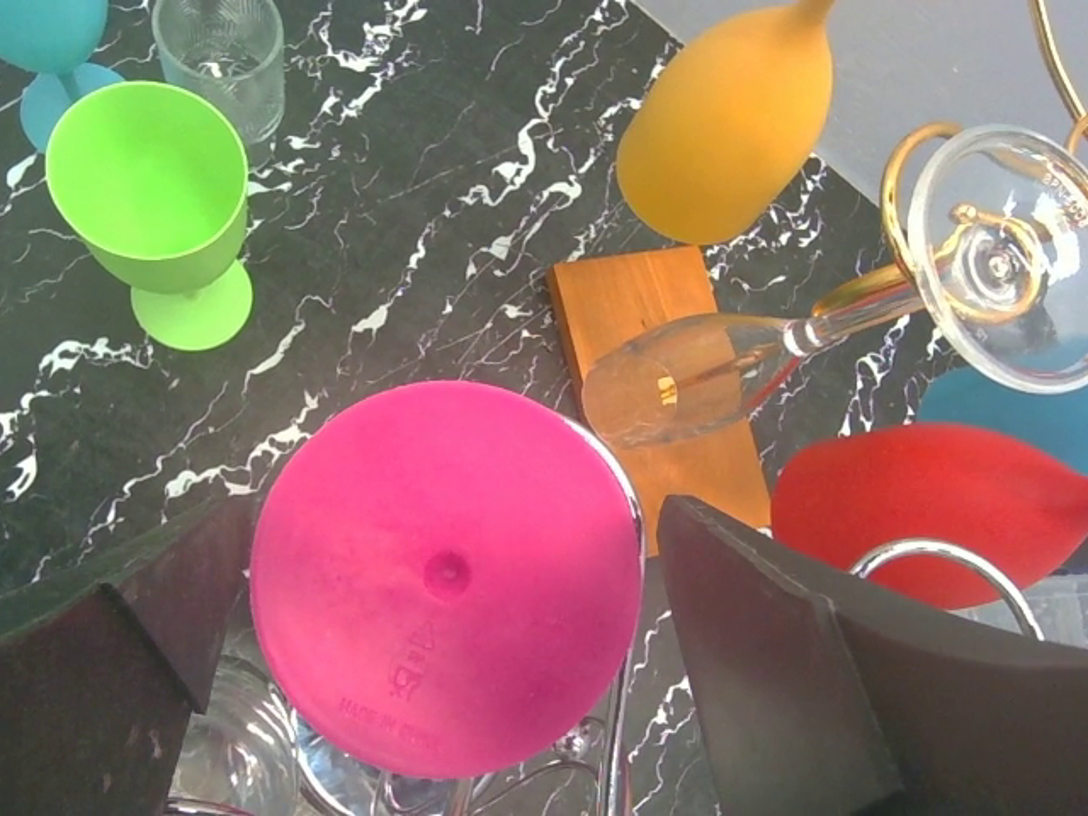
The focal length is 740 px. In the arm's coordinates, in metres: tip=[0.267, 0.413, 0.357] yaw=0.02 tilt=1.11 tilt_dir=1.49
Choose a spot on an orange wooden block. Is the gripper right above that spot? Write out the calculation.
Orange wooden block: pixel (626, 293)
Where the gripper would land: (451, 509)
Error right in the picture ≈ 0.193 m
Error up in the picture ≈ 0.187 m
Picture right, in the arm's axes = (cos(yaw), sin(yaw)) = (cos(0.02), sin(0.02)) = (1.000, 0.020)
Picture up, in the arm's axes = (-sin(yaw), cos(yaw)) = (-0.020, 1.000)
Move = error right · picture right + error up · picture up = 0.193 · (1.000, 0.020) + 0.187 · (-0.020, 1.000) = (0.189, 0.191) m
New position = tip + move = (0.267, 0.413) + (0.189, 0.191) = (0.456, 0.604) m
Distance to move = √(0.189² + 0.191²) = 0.269 m
Lined up (within 0.02 m)? 0.269 ≥ 0.02, so no
